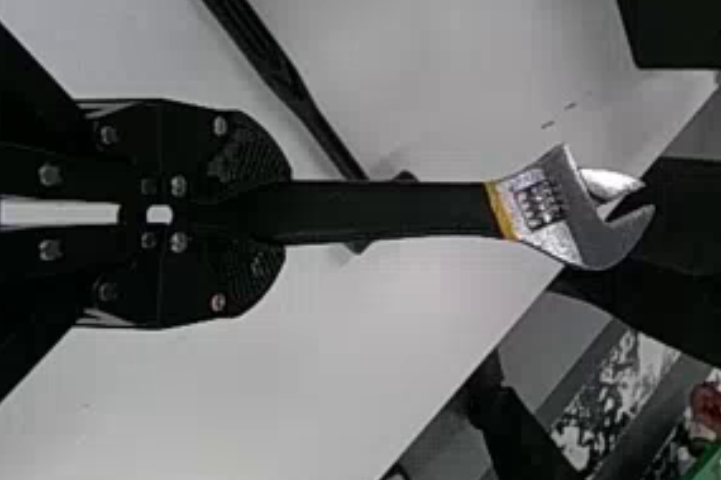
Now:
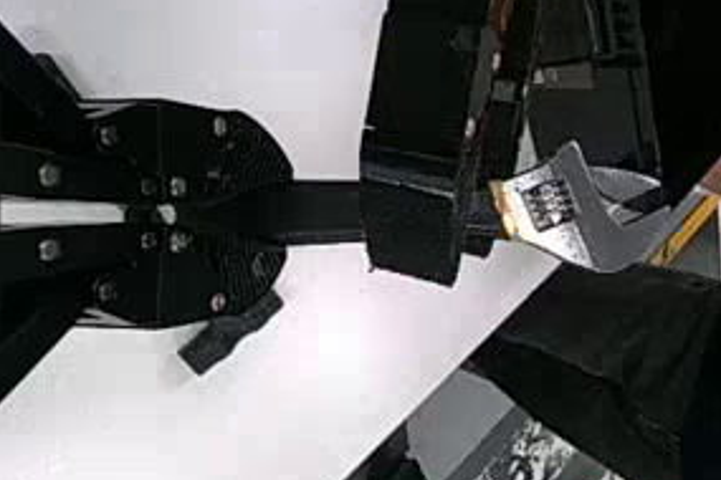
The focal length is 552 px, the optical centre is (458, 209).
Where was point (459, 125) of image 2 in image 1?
moved
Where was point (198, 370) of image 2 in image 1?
[359, 247]
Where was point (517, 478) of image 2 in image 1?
[607, 405]
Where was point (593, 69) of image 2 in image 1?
out of view
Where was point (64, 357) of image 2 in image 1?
hidden
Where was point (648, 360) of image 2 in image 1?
out of view
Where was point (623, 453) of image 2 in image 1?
out of view
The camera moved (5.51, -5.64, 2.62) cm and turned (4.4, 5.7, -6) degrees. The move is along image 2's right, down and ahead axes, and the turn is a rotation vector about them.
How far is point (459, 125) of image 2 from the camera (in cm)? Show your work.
Same point in image 1: it moved, so can't triangulate
Depth ≈ 12.1 cm
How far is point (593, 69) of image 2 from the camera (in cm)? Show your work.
Same point in image 1: out of view, so can't triangulate
Depth ≈ 45.9 cm
